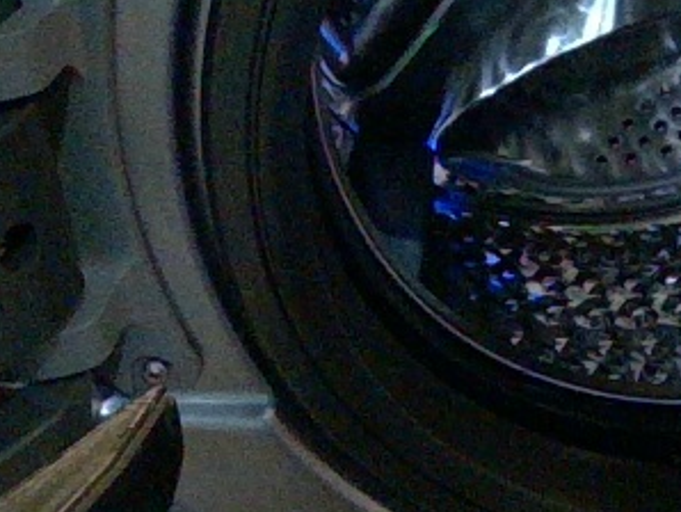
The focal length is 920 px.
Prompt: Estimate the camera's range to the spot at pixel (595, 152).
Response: about 66.7 cm

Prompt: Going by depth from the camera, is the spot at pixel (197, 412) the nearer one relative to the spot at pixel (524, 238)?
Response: yes

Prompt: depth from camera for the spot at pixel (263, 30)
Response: about 24.0 cm

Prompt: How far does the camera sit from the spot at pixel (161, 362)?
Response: about 29.5 cm

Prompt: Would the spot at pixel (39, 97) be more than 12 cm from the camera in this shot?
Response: yes

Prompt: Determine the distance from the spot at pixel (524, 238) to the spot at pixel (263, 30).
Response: about 43.5 cm

